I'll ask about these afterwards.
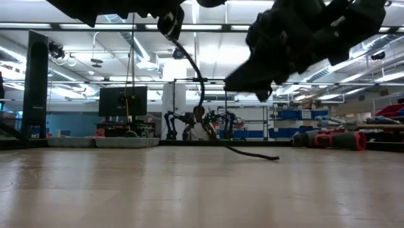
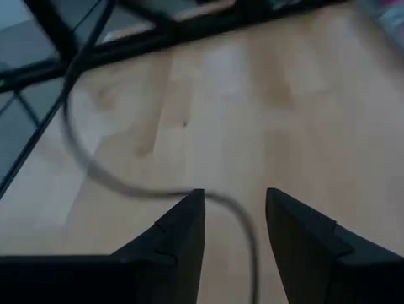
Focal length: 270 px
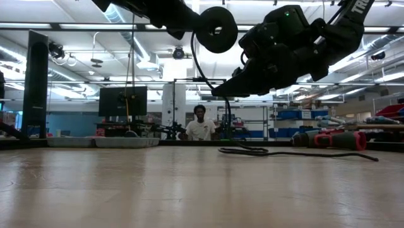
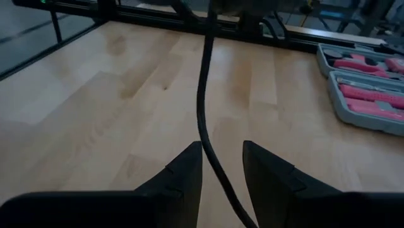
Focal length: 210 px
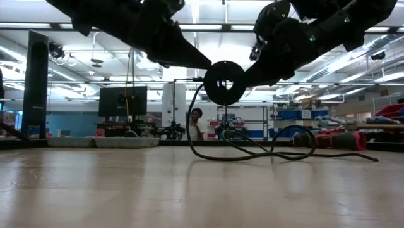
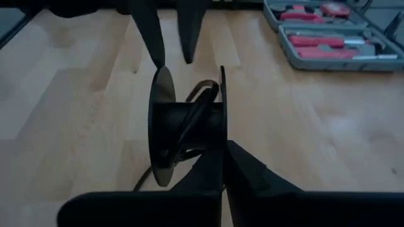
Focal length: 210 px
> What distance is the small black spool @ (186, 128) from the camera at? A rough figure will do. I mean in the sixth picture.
The distance between the camera and the small black spool @ (186, 128) comes out to 12 cm.
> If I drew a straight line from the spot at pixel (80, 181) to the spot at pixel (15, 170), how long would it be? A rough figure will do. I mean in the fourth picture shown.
Going straight from the spot at pixel (80, 181) to the spot at pixel (15, 170) covers 7 cm.
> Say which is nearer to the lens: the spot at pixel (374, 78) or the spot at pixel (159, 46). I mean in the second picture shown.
For the spot at pixel (374, 78) versus the spot at pixel (159, 46), closer to the camera is the spot at pixel (374, 78).
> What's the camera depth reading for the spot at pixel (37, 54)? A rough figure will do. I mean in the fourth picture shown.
From the lens, the spot at pixel (37, 54) is about 37 cm away.
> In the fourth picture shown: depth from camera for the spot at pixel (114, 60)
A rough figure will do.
The estimated depth of the spot at pixel (114, 60) from the camera is 38 cm.
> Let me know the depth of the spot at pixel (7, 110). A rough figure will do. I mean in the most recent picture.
In camera coordinates, the spot at pixel (7, 110) has a depth of 27 cm.
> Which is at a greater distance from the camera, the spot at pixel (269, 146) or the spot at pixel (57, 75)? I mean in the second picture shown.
Of the pair the spot at pixel (269, 146) and the spot at pixel (57, 75), the one farther out is the spot at pixel (57, 75).
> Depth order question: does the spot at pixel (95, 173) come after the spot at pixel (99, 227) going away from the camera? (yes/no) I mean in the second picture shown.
yes
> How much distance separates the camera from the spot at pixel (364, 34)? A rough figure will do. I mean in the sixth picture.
The distance between the lens and the spot at pixel (364, 34) is 41 cm.
